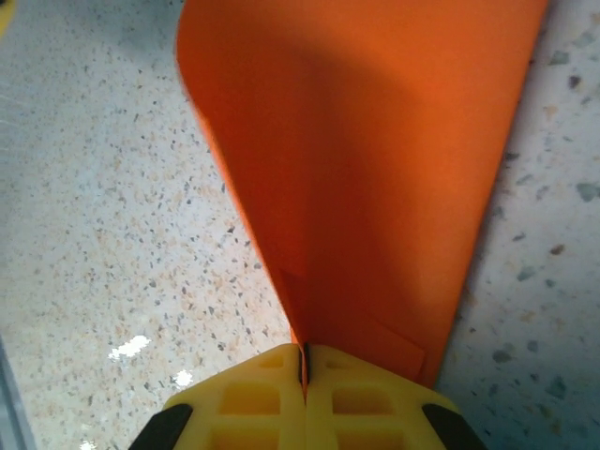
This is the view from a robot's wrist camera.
- Does the point at column 134, row 203 or the point at column 546, row 277 sit farther from the camera?
- The point at column 134, row 203 sits farther back.
- Determine whether the point at column 568, row 322 is positioned farther from the camera than the point at column 43, row 242.
- nope
- How far do you reckon the point at column 568, row 322 is from the point at column 546, row 277? No need to be exact.
- About 0.01 m apart.
- What's the distance from my viewpoint to the point at column 294, row 169? No need to be exact.
- That's 0.10 m.
- What is the distance between the camera and the point at column 280, row 99? No need to be exact.
- Looks like 0.10 m.
- The point at column 328, row 23 — depth? No need to be exact.
- The depth is 0.09 m.
- Tell me how far it is between the point at column 134, row 203 and the point at column 280, row 99. No need to be exact.
- Around 0.10 m, point to point.
- What's the straight distance from the point at column 43, row 242 over to the point at column 328, row 23? No need to be exact.
- 0.22 m or so.
